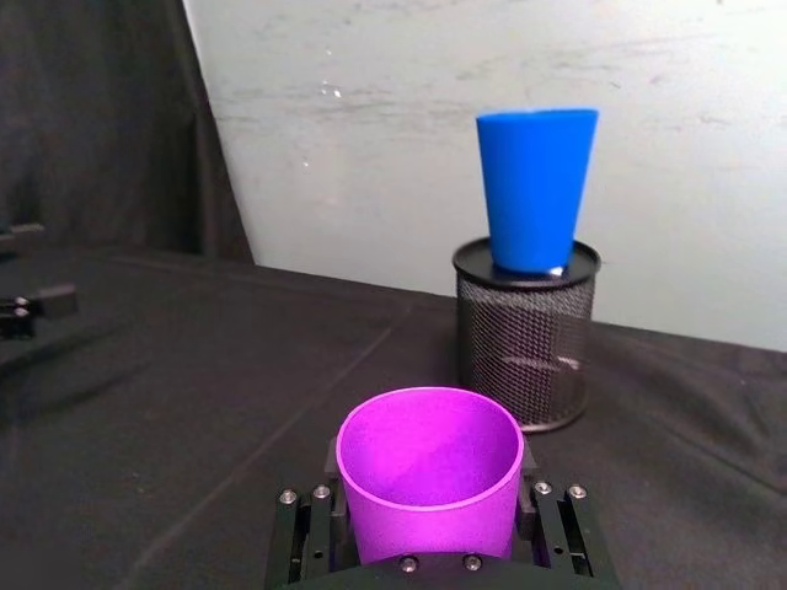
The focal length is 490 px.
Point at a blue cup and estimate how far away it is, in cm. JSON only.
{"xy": [534, 150], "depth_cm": 23.6}
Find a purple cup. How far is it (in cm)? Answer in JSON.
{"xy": [427, 455], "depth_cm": 15.8}
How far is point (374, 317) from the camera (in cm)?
44.3
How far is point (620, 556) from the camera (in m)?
0.210
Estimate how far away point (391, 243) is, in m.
0.824
